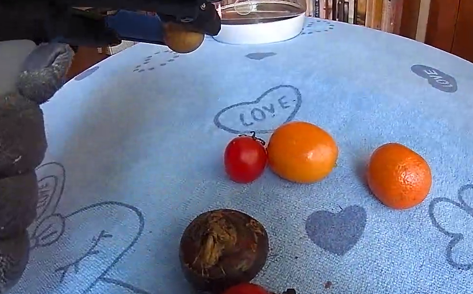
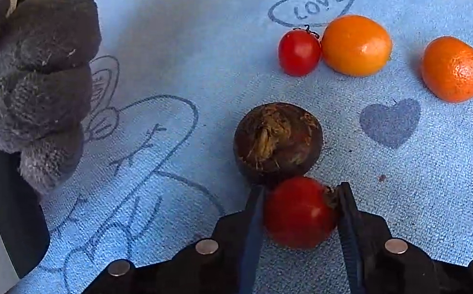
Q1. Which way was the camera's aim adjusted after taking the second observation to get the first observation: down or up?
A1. up

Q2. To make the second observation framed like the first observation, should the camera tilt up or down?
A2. up

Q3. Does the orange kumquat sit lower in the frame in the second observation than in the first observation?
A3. no

